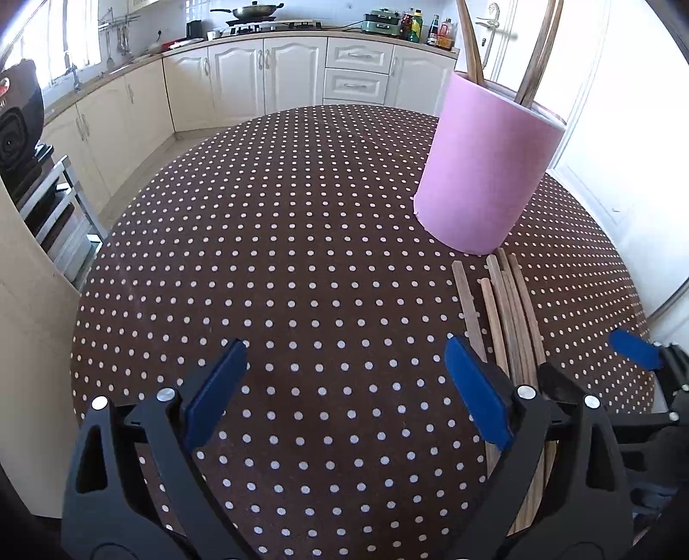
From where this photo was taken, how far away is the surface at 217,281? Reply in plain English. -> From where the picture was taken, the surface at 217,281 is about 13.7 cm away.
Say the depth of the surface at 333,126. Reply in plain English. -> The surface at 333,126 sits 27.7 cm from the camera.
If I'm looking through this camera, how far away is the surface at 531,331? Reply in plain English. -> From the lens, the surface at 531,331 is about 13.1 cm away.
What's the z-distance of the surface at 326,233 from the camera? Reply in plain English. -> The estimated depth of the surface at 326,233 from the camera is 16.7 cm.
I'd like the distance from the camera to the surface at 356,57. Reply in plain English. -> By my estimate, the surface at 356,57 is 123.7 cm from the camera.
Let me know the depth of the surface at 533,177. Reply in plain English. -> Measured from the camera, the surface at 533,177 is 12.0 cm away.
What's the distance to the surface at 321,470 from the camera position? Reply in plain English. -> From the viewpoint of this photo, the surface at 321,470 is 8.6 cm away.
